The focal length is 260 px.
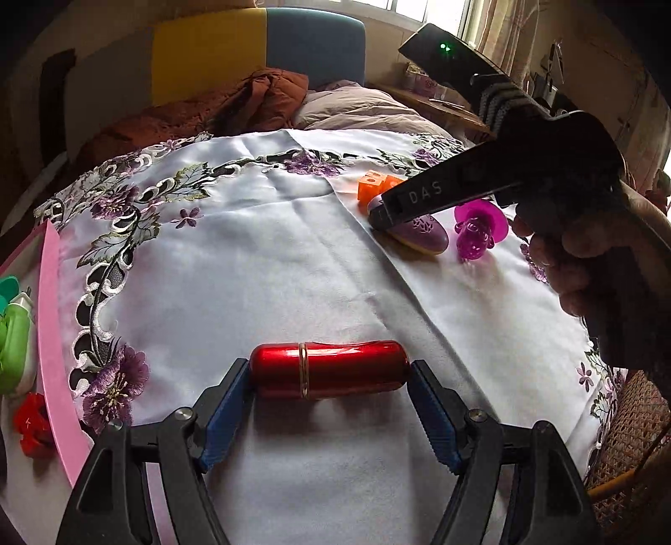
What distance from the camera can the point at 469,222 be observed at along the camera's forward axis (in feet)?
0.619

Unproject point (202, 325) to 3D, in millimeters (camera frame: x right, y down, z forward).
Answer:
(-71, 19, 131)

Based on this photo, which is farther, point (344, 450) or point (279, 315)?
point (279, 315)

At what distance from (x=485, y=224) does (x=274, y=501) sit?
0.783ft

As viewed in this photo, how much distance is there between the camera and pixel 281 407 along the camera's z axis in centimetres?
11.1

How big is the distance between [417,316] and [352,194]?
14.2 cm

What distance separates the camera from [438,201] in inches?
4.07

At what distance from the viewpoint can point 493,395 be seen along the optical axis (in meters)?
0.125

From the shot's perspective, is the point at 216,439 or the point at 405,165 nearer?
the point at 216,439

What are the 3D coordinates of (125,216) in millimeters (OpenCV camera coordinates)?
(-200, -74, 186)

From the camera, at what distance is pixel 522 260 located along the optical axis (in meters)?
0.222

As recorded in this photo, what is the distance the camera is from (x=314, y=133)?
33.9cm

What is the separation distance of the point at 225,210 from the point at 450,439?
0.696 feet

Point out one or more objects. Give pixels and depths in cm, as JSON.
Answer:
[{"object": "orange linked cubes", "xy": [375, 187], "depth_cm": 21.9}, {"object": "red cylinder", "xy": [328, 369], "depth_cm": 10.5}, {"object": "embroidered tablecloth", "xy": [251, 272], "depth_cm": 15.9}]

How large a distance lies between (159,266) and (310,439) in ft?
0.476

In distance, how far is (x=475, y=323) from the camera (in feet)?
0.524

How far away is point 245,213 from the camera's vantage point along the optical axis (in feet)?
0.639

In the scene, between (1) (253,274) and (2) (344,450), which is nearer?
(2) (344,450)
